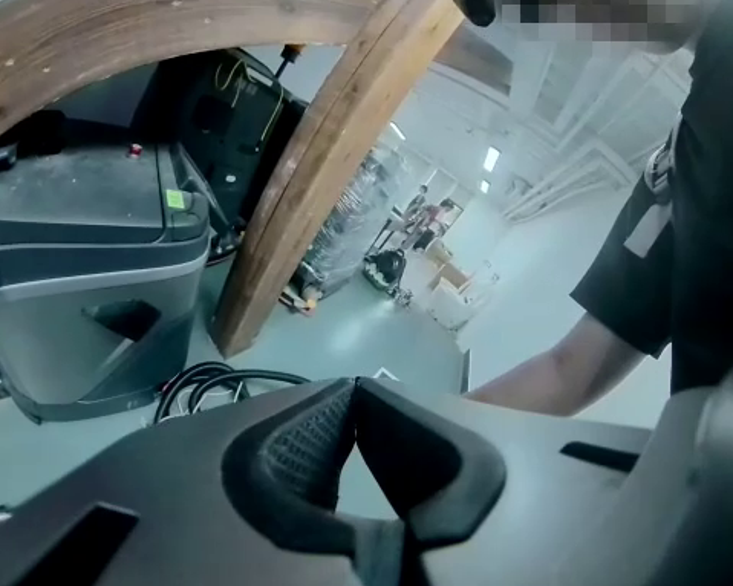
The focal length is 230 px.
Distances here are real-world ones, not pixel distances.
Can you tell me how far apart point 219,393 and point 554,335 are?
1.908m

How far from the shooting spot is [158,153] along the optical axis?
0.395 meters

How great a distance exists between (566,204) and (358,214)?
3.404 m

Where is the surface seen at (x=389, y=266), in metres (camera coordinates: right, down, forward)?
(0.241, -0.270, 2.386)

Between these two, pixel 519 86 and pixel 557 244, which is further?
pixel 557 244

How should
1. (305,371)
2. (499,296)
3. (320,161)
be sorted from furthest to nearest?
(499,296)
(305,371)
(320,161)

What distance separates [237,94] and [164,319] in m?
0.861

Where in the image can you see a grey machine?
[78, 277]

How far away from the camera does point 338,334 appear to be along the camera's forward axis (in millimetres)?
1545

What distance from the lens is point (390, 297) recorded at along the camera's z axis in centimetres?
254.3

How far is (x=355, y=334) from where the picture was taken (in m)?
1.666

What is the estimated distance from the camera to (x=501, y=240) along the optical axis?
446.6cm

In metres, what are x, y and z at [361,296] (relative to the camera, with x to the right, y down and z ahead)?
(-0.042, 0.030, 2.136)

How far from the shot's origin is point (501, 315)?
8.101ft

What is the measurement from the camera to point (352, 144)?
52.8cm

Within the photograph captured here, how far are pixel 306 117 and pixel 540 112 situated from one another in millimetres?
2678

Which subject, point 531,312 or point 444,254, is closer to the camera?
point 531,312

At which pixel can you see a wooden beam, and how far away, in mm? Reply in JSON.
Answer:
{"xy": [323, 136], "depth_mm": 493}

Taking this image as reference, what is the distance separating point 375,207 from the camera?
1.220 metres
